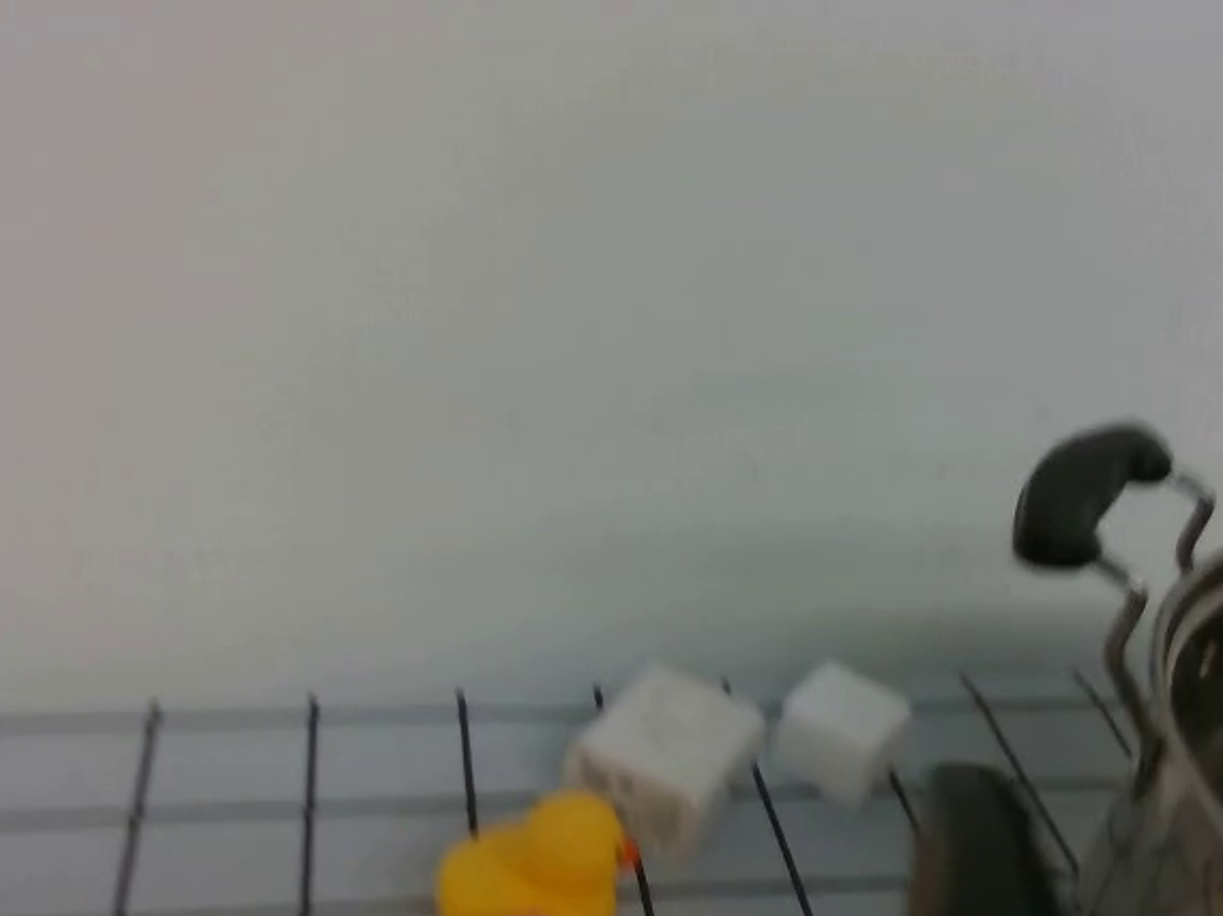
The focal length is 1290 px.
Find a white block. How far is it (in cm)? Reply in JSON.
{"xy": [674, 739], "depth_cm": 41.5}
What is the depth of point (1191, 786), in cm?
27.7
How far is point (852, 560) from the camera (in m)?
0.497
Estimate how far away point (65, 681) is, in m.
0.440
